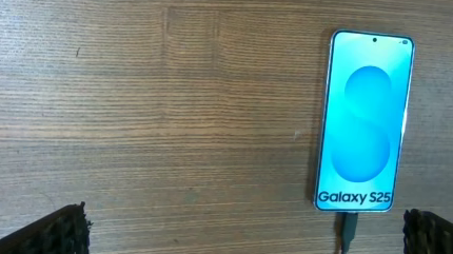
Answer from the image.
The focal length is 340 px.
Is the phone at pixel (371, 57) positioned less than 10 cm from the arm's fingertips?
No
